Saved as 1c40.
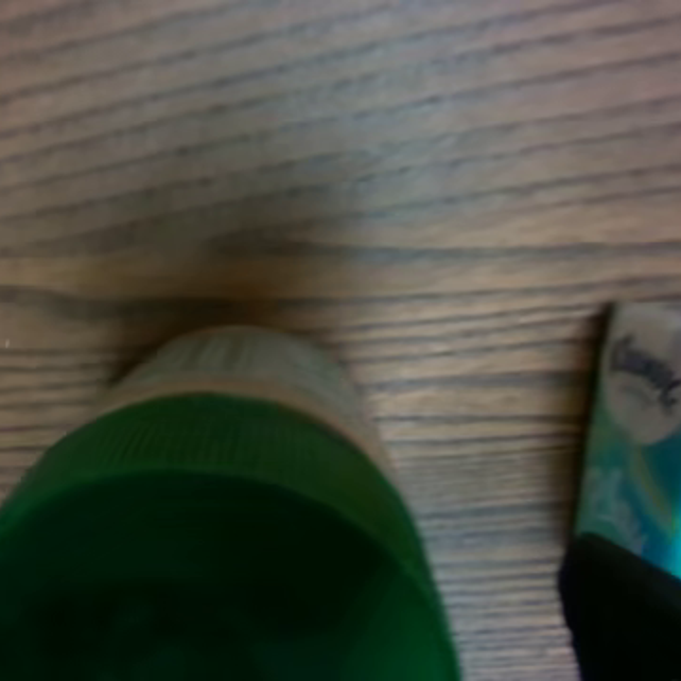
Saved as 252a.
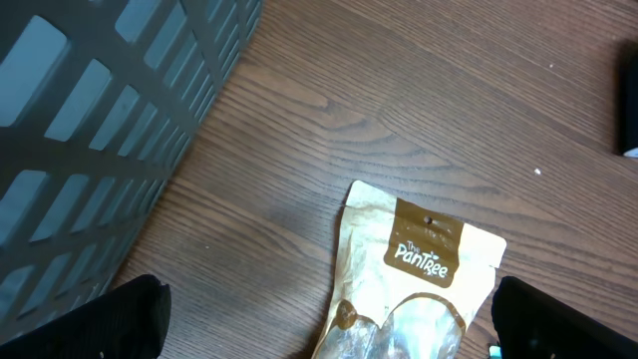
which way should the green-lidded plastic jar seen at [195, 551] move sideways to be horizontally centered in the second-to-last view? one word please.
right
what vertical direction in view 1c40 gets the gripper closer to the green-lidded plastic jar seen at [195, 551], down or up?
up
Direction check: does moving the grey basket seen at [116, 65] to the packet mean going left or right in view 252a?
right
